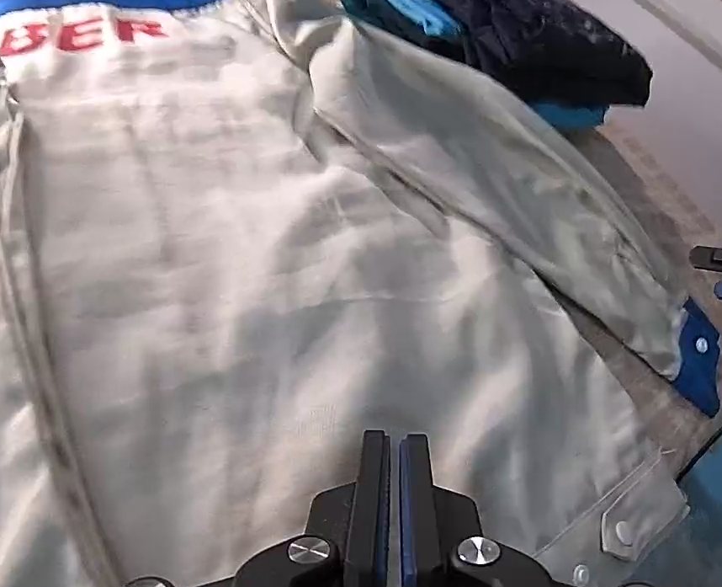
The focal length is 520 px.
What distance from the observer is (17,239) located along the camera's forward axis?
21.2 cm

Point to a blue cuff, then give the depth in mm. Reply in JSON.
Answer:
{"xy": [698, 358], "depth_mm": 366}

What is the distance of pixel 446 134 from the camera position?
16.97 inches

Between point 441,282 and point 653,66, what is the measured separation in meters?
1.19

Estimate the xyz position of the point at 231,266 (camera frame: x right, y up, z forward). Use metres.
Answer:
(-0.068, 0.014, 0.266)

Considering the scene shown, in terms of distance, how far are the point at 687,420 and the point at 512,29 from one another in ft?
1.18

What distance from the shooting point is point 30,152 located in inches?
10.45

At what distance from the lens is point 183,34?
1.349 ft

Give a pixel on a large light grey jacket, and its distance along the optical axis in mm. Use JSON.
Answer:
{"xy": [189, 257], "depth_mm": 263}

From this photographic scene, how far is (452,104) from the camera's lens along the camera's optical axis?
1.492 feet

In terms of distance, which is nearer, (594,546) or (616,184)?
(594,546)

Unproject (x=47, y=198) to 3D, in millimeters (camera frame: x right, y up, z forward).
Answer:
(-181, 56, 257)

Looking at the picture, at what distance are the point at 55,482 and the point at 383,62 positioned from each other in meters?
0.40

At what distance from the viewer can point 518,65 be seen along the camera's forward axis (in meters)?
0.41

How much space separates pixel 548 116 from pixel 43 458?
0.51 metres

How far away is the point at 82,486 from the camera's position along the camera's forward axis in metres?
0.17

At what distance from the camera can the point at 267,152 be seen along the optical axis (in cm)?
33.7

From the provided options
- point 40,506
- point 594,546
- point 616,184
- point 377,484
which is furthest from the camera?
point 616,184

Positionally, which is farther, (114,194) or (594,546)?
(114,194)
